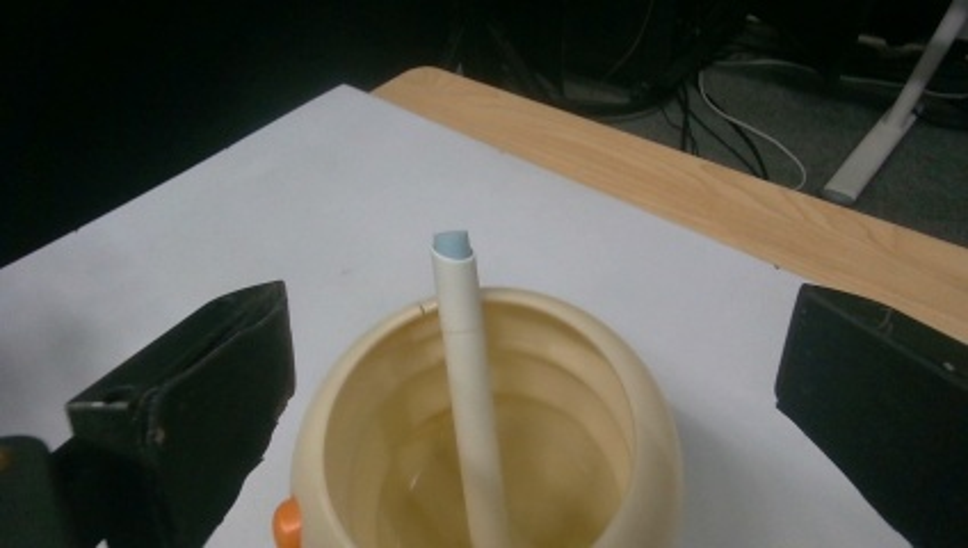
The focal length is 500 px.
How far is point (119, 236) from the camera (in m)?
0.353
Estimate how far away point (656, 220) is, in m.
0.305
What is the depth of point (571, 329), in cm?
14.5
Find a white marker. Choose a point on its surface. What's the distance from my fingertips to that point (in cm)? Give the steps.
Where the fingertips would meet: at (522, 302), depth ~ 11.2 cm
White marker: at (455, 266), depth ~ 13.7 cm
Forward = object depth - fingertip depth = 13.7 - 11.2 = 2.5 cm
Right of the fingertips ~ -1.7 cm
Down from the fingertips ~ -0.9 cm
Straight-line distance = sqrt(forward**2 + right**2 + down**2) = sqrt(2.5**2 + (-1.7)**2 + (-0.9)**2) = 3.2 cm
